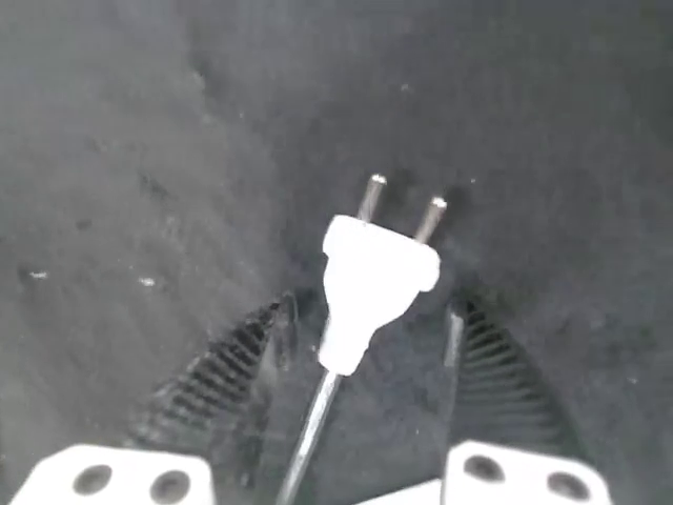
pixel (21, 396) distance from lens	5.7 inches.
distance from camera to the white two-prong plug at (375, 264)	4.3 inches.
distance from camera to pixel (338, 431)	5.4 inches.
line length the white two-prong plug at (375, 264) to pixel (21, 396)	4.6 inches.
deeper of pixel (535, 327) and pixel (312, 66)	Pixel (535, 327).
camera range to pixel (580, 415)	5.0 inches.
